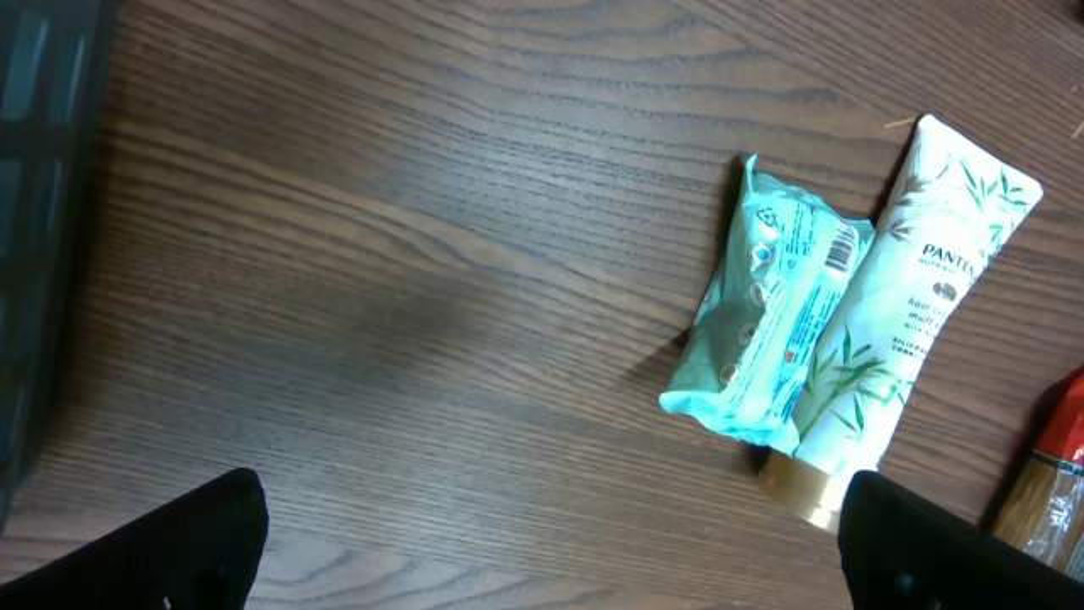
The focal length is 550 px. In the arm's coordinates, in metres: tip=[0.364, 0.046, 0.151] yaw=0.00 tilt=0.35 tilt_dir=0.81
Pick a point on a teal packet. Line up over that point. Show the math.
Teal packet: pixel (796, 246)
Spot straight below the gripper: (456, 310)
Offset right in the picture ≈ 0.148 m
Offset up in the picture ≈ 0.030 m
Picture right, in the arm's axes = (cos(yaw), sin(yaw)) = (cos(0.00), sin(0.00)) = (1.000, 0.000)
Picture up, in the arm's axes = (-sin(yaw), cos(yaw)) = (0.000, 1.000)
Move = offset right * picture right + offset up * picture up = 0.148 * (1.000, 0.000) + 0.030 * (0.000, 1.000) = (0.148, 0.030) m
Target = tip + move = (0.364, 0.046) + (0.148, 0.030) = (0.512, 0.076) m
Distance to move = sqrt(0.148^2 + 0.030^2) = 0.151 m
Already lined up (within 0.02 m)? 0.151 >= 0.02, so no
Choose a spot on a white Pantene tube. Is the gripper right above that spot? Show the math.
White Pantene tube: pixel (961, 200)
Spot straight below the gripper: (456, 310)
Offset right in the picture ≈ 0.251 m
Offset up in the picture ≈ 0.051 m
Picture right, in the arm's axes = (cos(yaw), sin(yaw)) = (cos(0.00), sin(0.00)) = (1.000, 0.000)
Picture up, in the arm's axes = (-sin(yaw), cos(yaw)) = (0.000, 1.000)
Move = offset right * picture right + offset up * picture up = 0.251 * (1.000, 0.000) + 0.051 * (0.000, 1.000) = (0.251, 0.051) m
Target = tip + move = (0.364, 0.046) + (0.251, 0.051) = (0.615, 0.097) m
Distance to move = sqrt(0.251^2 + 0.051^2) = 0.256 m
Lined up (within 0.02 m)? 0.256 >= 0.02, so no
